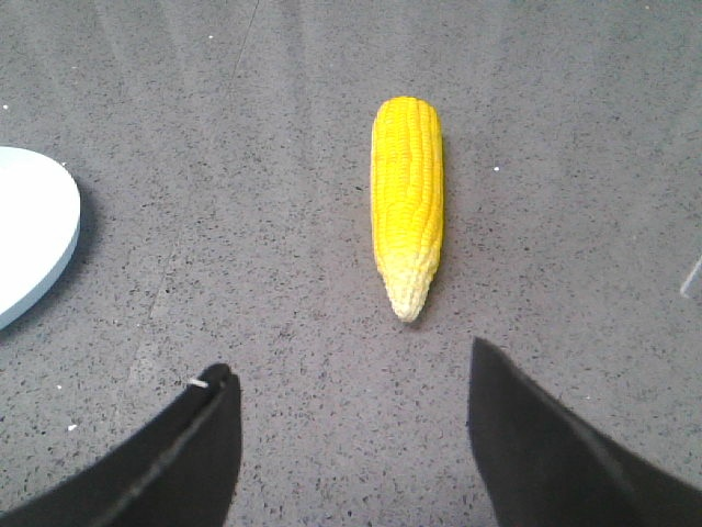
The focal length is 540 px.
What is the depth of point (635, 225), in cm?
37.0
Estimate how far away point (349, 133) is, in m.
0.444
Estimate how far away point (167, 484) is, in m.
0.076
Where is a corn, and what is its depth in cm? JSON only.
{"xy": [406, 156], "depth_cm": 35.0}
